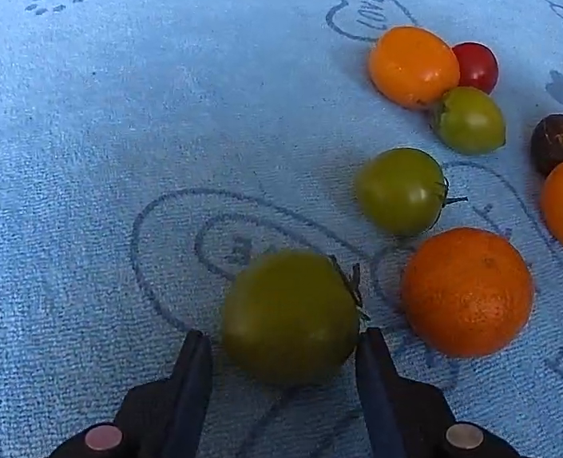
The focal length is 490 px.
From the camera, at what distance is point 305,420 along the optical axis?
0.123 m

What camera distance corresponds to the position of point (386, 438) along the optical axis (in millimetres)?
84

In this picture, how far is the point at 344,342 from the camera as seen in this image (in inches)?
4.48

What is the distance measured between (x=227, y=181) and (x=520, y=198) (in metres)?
0.118

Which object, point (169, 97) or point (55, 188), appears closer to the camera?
point (55, 188)

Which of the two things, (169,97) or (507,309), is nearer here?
(507,309)

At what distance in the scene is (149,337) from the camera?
13.1cm

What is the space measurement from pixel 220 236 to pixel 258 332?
0.174ft

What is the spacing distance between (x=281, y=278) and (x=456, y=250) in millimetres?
51

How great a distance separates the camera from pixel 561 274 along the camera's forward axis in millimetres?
164

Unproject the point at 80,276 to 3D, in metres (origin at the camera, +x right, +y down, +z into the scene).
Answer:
(-0.061, 0.014, 0.139)

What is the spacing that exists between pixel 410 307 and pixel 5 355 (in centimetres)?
11.5

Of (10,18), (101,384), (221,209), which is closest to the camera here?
(101,384)

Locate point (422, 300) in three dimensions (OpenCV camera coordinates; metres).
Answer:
(0.038, 0.019, 0.128)

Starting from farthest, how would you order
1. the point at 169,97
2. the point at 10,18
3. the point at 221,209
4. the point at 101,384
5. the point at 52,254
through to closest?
the point at 10,18
the point at 169,97
the point at 221,209
the point at 52,254
the point at 101,384

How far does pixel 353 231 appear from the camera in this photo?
165mm

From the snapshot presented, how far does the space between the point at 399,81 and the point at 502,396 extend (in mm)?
132

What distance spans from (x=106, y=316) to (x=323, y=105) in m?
0.126

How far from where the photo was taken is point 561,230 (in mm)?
161

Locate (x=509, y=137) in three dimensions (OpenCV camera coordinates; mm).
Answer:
(107, -43, 210)

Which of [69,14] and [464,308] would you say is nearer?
[464,308]

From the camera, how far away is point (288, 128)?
7.58 inches

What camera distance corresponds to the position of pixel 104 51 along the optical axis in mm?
211
